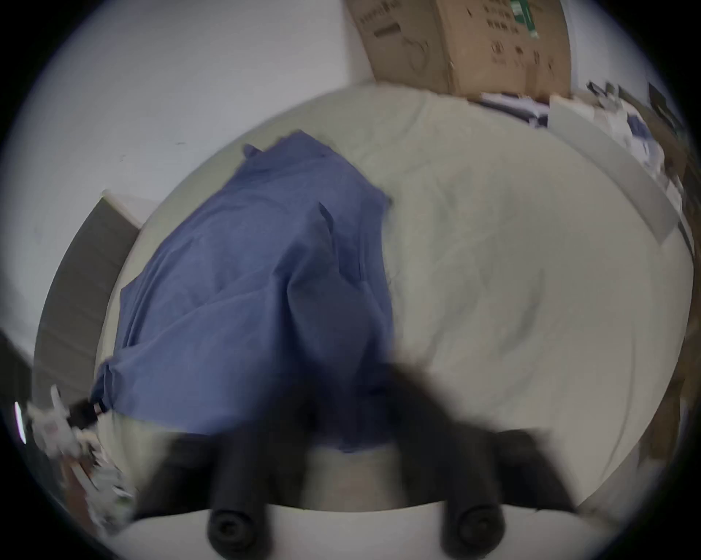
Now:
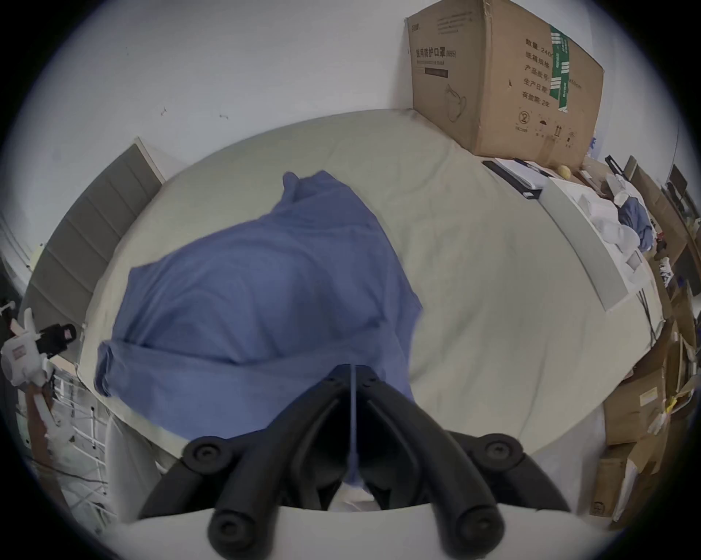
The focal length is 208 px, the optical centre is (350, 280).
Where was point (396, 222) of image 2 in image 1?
[378, 183]
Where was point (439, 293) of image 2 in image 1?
[474, 273]
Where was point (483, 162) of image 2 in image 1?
[469, 99]
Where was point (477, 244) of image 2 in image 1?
[503, 185]
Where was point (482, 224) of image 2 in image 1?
[499, 160]
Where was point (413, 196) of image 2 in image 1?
[395, 148]
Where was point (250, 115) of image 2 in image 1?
[207, 132]
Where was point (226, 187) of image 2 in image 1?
[187, 210]
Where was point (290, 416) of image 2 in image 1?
on the gripper
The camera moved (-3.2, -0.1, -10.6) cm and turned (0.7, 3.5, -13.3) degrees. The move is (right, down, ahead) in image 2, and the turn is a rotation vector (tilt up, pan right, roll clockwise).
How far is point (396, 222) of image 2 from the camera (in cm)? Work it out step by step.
Match in image 1: (378, 183)
Lens distortion: too large to triangulate
Depth by eye ~ 30.4 cm
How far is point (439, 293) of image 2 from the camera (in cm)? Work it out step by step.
Match in image 1: (474, 273)
Lens distortion: too large to triangulate
Depth by eye ~ 23.5 cm
